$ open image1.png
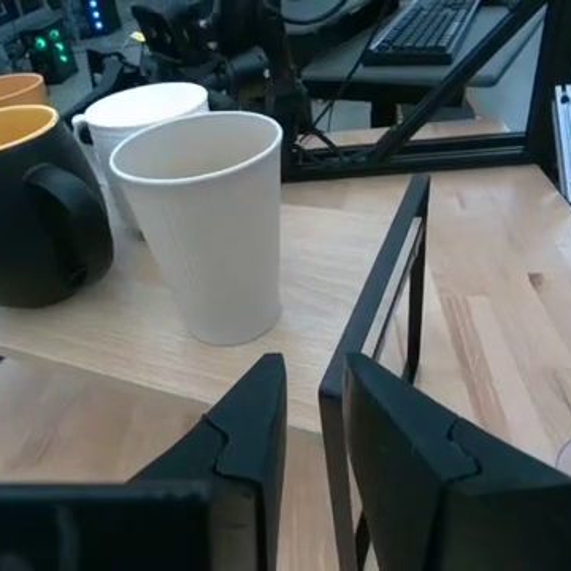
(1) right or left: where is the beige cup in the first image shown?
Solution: Left.
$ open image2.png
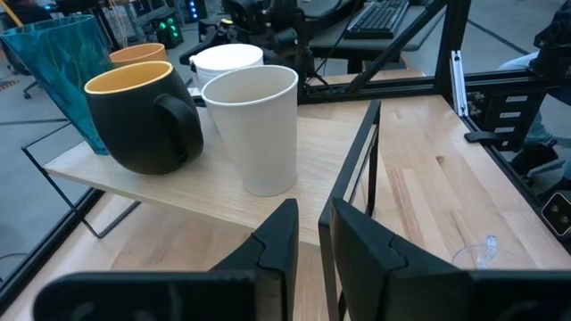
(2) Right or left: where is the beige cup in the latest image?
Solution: Left.
